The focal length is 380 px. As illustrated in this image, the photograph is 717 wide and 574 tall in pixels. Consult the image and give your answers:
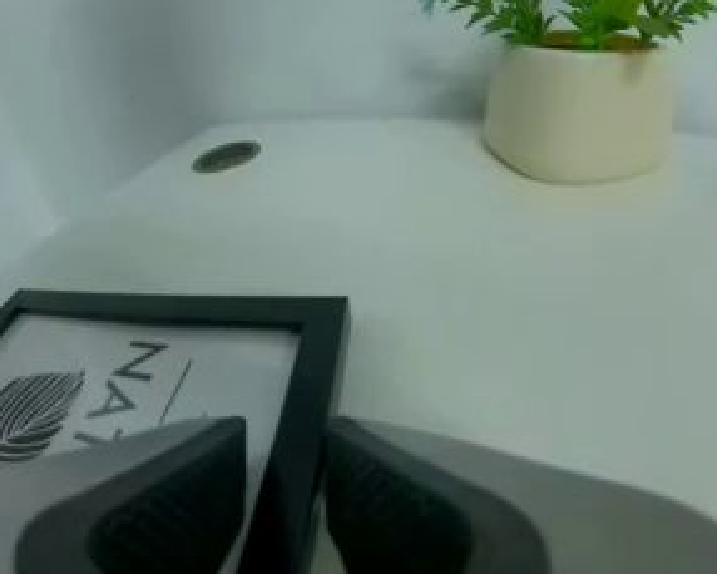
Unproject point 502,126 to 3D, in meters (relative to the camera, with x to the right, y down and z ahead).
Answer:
(0.099, -0.103, 0.235)

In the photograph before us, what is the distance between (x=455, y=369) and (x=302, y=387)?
56mm

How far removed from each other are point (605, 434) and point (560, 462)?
19mm

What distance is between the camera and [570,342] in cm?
14.2

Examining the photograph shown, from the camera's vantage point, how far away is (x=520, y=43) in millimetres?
198

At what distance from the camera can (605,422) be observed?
0.12 m

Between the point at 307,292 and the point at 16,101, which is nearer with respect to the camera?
the point at 307,292

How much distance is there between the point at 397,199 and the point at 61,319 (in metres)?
0.20

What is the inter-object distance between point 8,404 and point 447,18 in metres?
0.39

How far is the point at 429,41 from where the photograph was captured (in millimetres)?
291

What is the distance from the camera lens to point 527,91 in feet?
0.67

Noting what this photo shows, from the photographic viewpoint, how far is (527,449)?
0.378 ft

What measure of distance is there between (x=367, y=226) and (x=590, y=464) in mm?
152

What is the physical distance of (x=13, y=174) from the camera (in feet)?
2.15

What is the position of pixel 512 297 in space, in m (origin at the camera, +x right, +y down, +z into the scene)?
(0.066, 0.005, 0.163)

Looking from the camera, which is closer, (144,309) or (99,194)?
(144,309)

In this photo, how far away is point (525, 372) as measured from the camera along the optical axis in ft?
0.44

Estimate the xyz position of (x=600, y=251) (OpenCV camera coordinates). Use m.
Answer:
(0.118, -0.014, 0.175)

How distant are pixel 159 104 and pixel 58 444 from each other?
46.8cm

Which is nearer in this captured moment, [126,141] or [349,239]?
[349,239]

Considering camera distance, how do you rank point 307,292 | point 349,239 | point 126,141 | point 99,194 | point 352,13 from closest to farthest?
point 307,292, point 349,239, point 352,13, point 126,141, point 99,194

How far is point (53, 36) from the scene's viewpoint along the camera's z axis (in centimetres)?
39.0

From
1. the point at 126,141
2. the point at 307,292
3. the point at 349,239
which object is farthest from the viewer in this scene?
the point at 126,141
